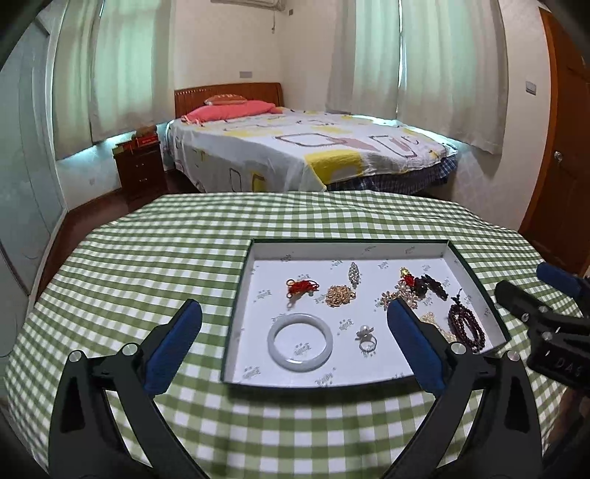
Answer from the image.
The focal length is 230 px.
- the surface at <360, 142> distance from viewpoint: 0.85 metres.
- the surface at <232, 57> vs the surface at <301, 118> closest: The surface at <301, 118>.
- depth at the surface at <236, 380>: 0.19 metres.
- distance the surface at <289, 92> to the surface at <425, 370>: 3.03 metres.
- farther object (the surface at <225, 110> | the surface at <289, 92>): The surface at <289, 92>.
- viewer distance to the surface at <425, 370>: 0.07 metres.
